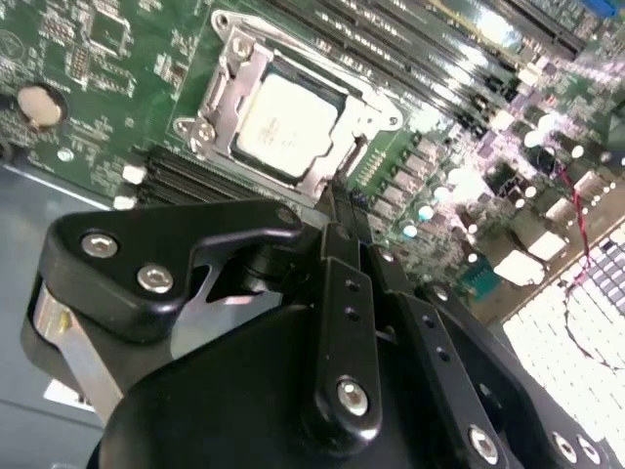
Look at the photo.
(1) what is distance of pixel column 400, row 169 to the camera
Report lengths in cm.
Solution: 20.8 cm
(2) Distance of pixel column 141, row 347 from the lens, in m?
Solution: 0.070 m
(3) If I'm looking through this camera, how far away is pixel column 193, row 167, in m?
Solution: 0.211 m
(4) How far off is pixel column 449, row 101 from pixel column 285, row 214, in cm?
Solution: 12.3 cm
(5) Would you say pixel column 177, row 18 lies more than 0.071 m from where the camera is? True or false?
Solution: True
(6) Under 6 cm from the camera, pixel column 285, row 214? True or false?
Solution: False
